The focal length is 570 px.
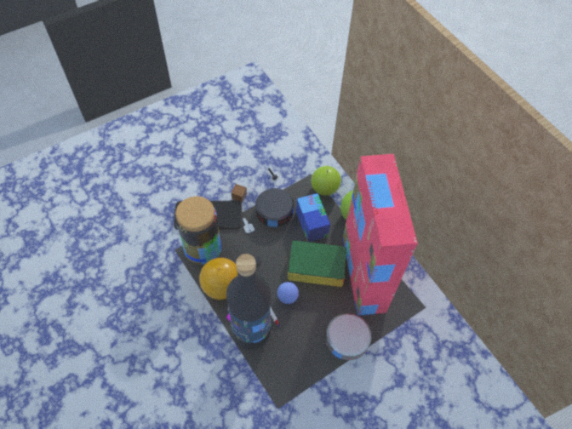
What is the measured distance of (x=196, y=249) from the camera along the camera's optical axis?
114.2 cm

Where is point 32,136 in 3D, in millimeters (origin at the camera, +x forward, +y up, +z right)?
(2514, 349, -1136)

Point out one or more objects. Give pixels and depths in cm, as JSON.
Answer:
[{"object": "box", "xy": [312, 217], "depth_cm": 120.7}, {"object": "sponge", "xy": [317, 263], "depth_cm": 116.5}, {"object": "block", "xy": [238, 192], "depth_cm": 126.9}, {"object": "bottle", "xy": [249, 305], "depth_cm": 93.9}]

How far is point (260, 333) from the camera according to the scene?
1047mm

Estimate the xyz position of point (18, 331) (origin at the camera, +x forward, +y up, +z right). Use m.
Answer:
(1.117, -0.234, -0.534)

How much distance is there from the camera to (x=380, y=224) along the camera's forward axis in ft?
3.029

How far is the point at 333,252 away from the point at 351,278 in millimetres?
66

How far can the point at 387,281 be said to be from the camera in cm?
102.1

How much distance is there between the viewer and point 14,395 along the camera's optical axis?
1.052 m

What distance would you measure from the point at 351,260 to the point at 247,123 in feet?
1.513

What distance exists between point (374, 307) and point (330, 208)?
0.860ft

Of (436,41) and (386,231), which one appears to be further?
(436,41)

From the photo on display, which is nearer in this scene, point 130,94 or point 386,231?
point 386,231

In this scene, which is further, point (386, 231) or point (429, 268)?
point (429, 268)

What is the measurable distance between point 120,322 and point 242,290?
0.348m

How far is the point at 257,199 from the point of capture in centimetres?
125.1

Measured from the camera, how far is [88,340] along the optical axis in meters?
1.111

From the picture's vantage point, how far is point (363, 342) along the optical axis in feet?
3.562
